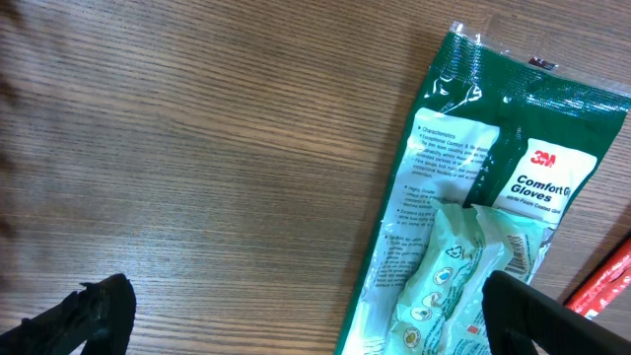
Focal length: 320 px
With the gripper as reference, the package at (511, 129) sits to the right.
The approach-axis offset between the TCP and the package at (511, 129) is 10.8 centimetres.
The left-right offset of the barcode at (518, 267) with respect to the end effector is 11.8 centimetres right.
